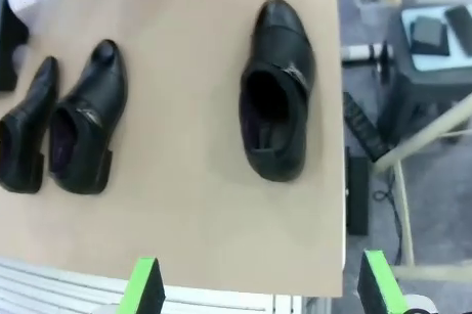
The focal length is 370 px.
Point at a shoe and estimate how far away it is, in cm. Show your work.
Location: (279, 75)
Opposite edges: (241, 85), (309, 93)
Apparent size = √((309 - 241)² + (93 - 85)²) = 68 px
Actual size ≈ 8.3 cm
Distance from the camera = focal length · actual size / apparent size = 370 · 8.3 / 68 = 45.2 cm
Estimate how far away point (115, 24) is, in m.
0.644
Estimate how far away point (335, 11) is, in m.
0.526
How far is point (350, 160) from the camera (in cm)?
133.4
